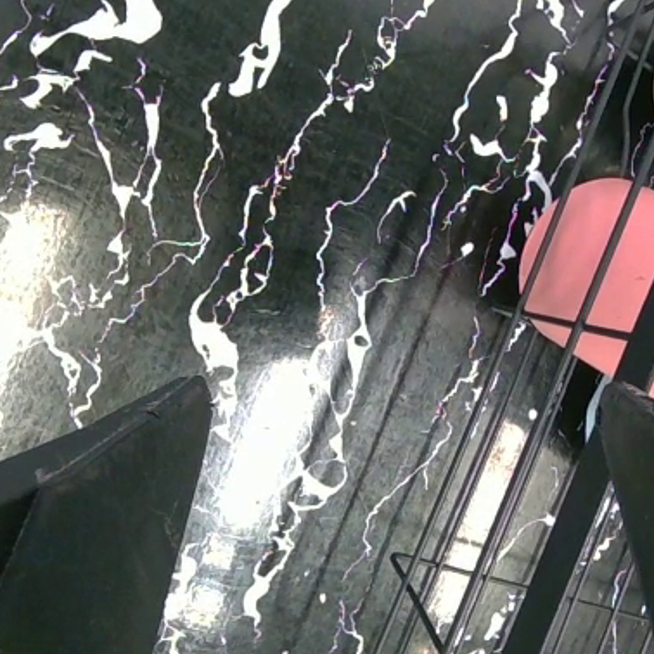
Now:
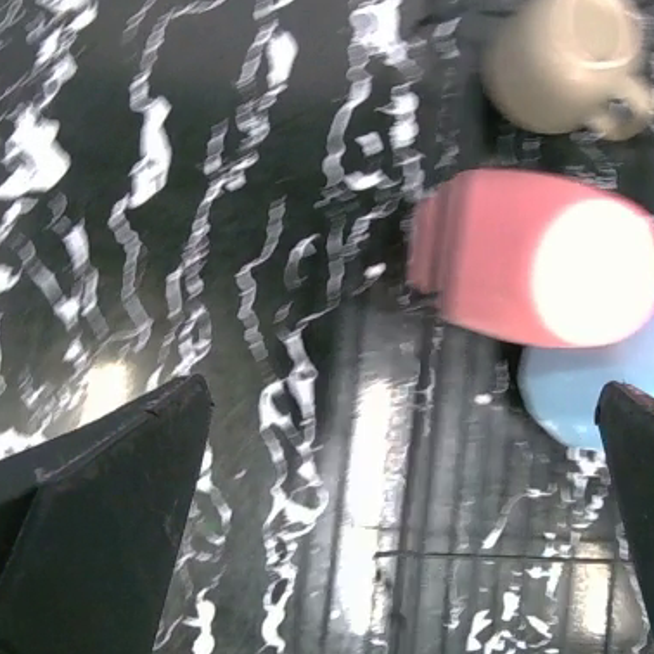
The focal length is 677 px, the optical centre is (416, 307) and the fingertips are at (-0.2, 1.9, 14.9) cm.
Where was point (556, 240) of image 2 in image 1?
out of view
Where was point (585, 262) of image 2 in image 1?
out of view
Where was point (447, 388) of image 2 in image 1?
[502, 393]
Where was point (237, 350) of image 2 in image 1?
[299, 294]
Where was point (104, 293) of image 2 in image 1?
[162, 190]
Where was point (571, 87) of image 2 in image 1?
out of view
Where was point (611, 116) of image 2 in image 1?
out of view
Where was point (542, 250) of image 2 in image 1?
out of view
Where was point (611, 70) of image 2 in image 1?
out of view
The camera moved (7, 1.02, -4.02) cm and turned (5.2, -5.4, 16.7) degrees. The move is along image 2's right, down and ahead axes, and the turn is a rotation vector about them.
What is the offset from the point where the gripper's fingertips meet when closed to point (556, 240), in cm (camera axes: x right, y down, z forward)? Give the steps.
Match in image 1: out of view, so can't triangulate
Depth: about 22.9 cm
Right of the camera = (x - centre x) * depth / focal length = (556 - 416) * 22.9 / 677 = 4.7 cm
Down from the camera = (y - centre y) * depth / focal length = (240 - 307) * 22.9 / 677 = -2.3 cm
From the fingertips = (right, down, depth) - fingertips = (4.7, -2.3, 22.9) - (-0.2, 1.9, 14.9) = (4.9, -4.2, 8.0) cm
Between the fingers? no
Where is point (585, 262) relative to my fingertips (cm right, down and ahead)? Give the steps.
Match in image 1: out of view, so can't triangulate
Depth: about 23.2 cm
Right of the camera = (x - centre x) * depth / focal length = (585 - 416) * 23.2 / 677 = 5.8 cm
Down from the camera = (y - centre y) * depth / focal length = (262 - 307) * 23.2 / 677 = -1.5 cm
From the fingertips = (right, down, depth) - fingertips = (5.8, -1.5, 23.2) - (-0.2, 1.9, 14.9) = (6.0, -3.4, 8.3) cm
Between the fingers? no
